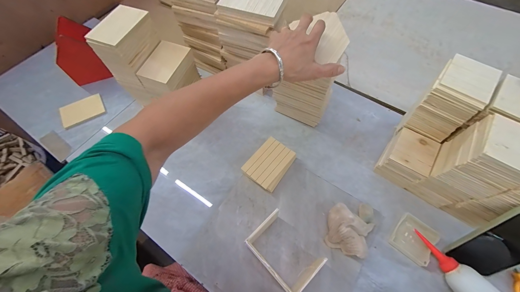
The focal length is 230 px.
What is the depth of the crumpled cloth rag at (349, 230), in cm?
45.0
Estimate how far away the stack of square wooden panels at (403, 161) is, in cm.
48.9
